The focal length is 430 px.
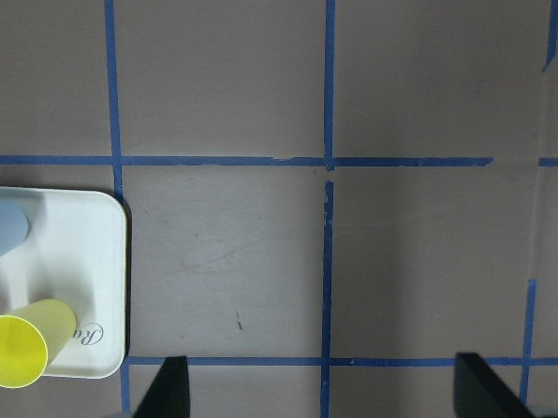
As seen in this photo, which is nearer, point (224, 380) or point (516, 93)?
point (516, 93)

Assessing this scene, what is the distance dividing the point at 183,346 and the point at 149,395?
42.3 cm

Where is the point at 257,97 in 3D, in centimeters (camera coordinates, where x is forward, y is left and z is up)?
(47.7, 2.3, 12.3)

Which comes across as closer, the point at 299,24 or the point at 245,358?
the point at 299,24

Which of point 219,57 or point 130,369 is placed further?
point 130,369

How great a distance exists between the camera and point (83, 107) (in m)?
0.482

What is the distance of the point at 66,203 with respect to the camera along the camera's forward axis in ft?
1.625

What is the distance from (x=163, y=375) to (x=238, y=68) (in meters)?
0.398

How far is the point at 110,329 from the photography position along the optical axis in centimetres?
51.7

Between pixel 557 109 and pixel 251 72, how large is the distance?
0.342 metres

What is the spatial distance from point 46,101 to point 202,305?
11.35 inches

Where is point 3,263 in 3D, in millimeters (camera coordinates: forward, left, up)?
(507, 320, -63)

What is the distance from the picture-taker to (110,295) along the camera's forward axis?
0.511 meters

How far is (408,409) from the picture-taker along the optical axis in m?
0.528

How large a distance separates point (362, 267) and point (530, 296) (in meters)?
0.202

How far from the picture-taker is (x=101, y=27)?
0.469 meters

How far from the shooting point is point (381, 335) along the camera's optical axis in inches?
20.25

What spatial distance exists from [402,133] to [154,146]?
27.6cm

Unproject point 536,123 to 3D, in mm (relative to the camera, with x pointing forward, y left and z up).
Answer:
(476, -288, 95)

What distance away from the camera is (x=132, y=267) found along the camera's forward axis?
50.8cm

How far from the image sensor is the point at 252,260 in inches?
19.83
